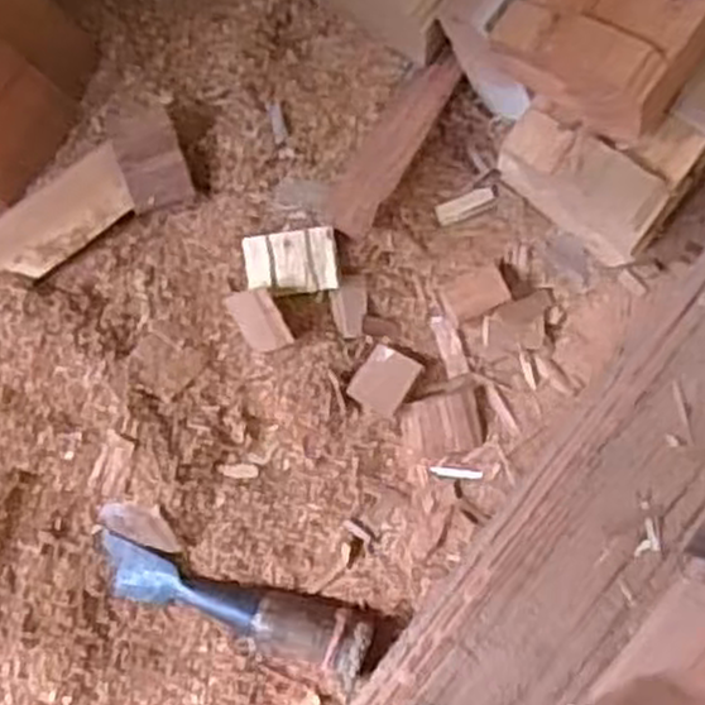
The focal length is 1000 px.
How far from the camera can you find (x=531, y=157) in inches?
24.76

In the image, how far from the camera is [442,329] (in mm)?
719

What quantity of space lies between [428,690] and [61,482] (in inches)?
11.54

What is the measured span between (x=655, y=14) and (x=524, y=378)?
26.1 centimetres

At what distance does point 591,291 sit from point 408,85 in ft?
0.651

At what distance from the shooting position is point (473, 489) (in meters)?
0.719

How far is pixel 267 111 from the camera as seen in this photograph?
68.5cm

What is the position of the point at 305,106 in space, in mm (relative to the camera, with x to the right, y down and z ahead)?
(-32, -168, 693)

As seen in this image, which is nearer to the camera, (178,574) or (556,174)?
(556,174)

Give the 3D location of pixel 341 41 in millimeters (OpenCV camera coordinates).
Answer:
(-7, -218, 707)

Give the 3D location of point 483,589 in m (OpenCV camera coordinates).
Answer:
(0.081, 0.147, 0.616)

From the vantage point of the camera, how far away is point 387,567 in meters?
0.721

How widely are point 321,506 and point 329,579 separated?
53 millimetres

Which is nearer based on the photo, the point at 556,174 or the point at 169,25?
the point at 556,174

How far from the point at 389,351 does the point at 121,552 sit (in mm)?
239

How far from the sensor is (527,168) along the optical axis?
2.078 ft

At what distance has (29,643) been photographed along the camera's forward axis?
686 mm

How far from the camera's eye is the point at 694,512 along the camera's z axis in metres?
0.618

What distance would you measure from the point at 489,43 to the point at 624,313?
22.6cm

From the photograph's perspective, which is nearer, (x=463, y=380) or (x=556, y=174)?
(x=556, y=174)

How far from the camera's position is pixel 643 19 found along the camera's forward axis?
0.585m
